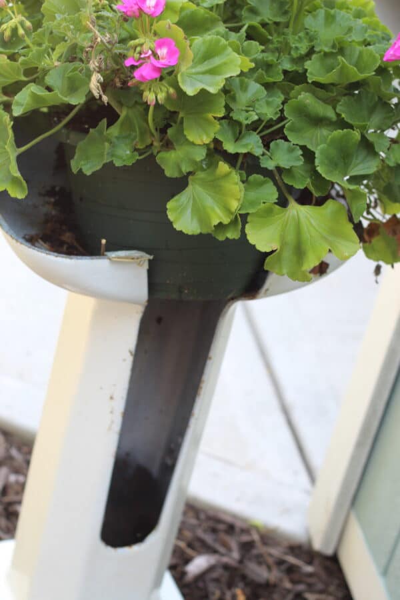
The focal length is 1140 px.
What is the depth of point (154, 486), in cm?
138.2
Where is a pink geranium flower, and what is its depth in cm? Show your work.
Pixel: (155, 62)
Edge pixels: (133, 74), (176, 47)
Span in pixels = sqrt((176 - 133)^2 + (74 - 47)^2) = 51 px
Real span: about 4.4 cm
Distance from the camera = focal length * real span / span in pixels = 1140 * 4.4 / 51 = 98.4 cm
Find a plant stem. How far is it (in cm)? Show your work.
Pixel: (51, 131)
Edge pixels: (17, 154), (83, 104)
Span in pixels = sqrt((83 - 17)^2 + (154 - 104)^2) = 83 px
Real span: about 7.7 cm
Distance from the camera = focal length * real span / span in pixels = 1140 * 7.7 / 83 = 105.8 cm
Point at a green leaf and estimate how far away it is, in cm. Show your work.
Pixel: (301, 236)
Edge pixels: (249, 239), (355, 235)
Span in pixels = sqrt((355 - 249)^2 + (239 - 235)^2) = 106 px
Real span: about 9.9 cm
Distance from the camera = focal length * real span / span in pixels = 1140 * 9.9 / 106 = 106.5 cm
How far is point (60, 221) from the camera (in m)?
1.15
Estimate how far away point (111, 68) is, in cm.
101.9
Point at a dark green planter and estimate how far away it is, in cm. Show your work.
Pixel: (155, 234)
Edge pixels: (69, 174), (253, 292)
Span in pixels = sqrt((253 - 69)^2 + (292 - 174)^2) = 219 px
Real span: about 21.3 cm
Distance from the camera = focal length * real span / span in pixels = 1140 * 21.3 / 219 = 110.9 cm
